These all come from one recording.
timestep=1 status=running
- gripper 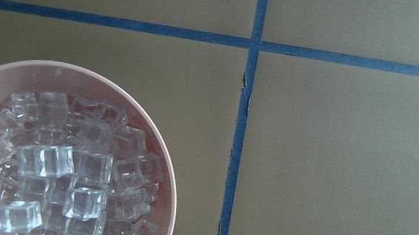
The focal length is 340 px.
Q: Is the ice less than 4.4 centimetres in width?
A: Yes
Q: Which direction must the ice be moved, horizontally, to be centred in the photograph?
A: right
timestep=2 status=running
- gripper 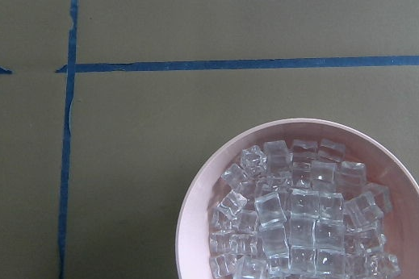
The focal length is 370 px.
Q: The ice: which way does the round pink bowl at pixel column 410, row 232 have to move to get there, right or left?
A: left
